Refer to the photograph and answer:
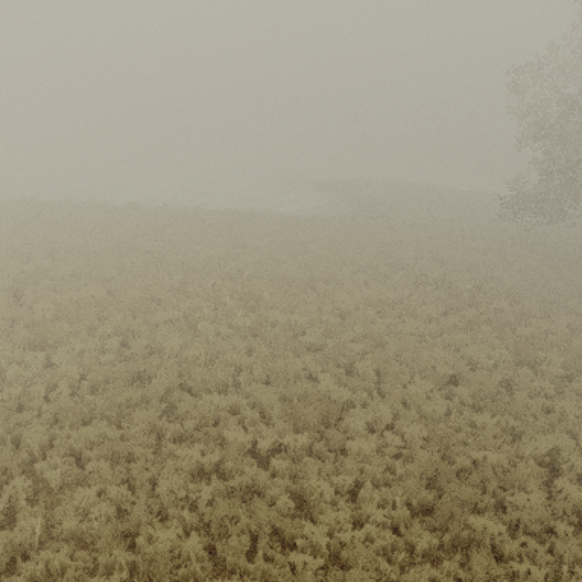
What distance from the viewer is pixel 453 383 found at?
13.7 m

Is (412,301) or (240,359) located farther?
(412,301)

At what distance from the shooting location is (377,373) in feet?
45.2

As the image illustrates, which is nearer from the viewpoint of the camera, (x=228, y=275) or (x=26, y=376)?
(x=26, y=376)

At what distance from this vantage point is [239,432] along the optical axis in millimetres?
9713

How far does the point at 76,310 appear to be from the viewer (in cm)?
1433

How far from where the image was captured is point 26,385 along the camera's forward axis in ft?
36.3

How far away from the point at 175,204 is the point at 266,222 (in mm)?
7552

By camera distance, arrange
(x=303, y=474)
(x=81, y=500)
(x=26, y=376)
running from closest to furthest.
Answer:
(x=81, y=500), (x=303, y=474), (x=26, y=376)

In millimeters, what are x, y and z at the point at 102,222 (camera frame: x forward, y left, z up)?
(22496, 8859, 3231)

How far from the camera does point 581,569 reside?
26.2 feet

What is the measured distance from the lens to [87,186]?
33.6 metres

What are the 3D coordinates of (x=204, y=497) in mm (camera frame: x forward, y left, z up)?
(7962, 1417, -3348)

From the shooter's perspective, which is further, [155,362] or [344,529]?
[155,362]

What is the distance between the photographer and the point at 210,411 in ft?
36.4

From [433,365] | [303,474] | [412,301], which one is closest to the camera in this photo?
[303,474]

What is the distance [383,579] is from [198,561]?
9.37 feet

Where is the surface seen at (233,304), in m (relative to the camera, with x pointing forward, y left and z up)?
(15.57, 1.87, -0.42)

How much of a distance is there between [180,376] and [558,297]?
16.1m
